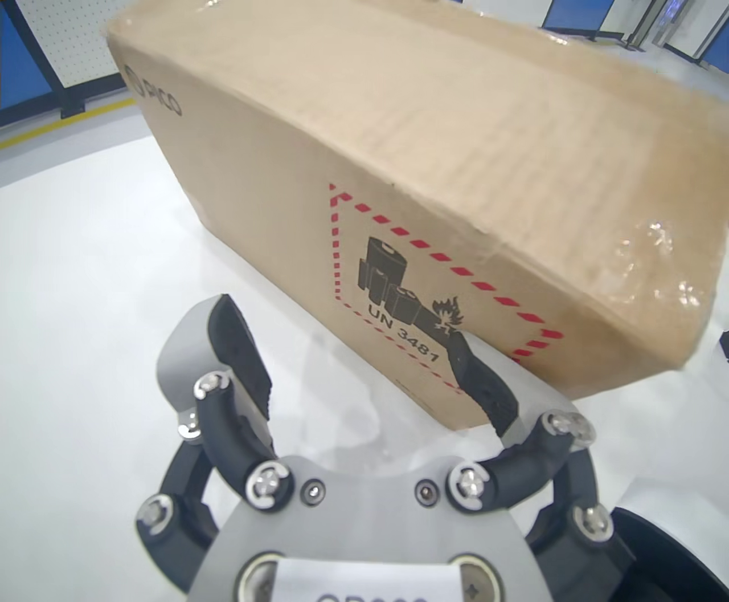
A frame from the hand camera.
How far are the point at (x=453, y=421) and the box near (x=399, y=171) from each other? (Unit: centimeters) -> approx. 16.6 centimeters
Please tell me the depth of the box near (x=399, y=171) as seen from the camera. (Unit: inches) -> approx. 3.2 inches
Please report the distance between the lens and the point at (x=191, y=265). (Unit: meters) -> approx. 0.251 meters
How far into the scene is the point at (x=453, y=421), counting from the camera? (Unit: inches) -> approx. 7.2 inches
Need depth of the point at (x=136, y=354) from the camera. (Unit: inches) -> approx. 8.2 inches
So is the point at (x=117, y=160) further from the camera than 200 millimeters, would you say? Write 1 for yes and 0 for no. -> 1
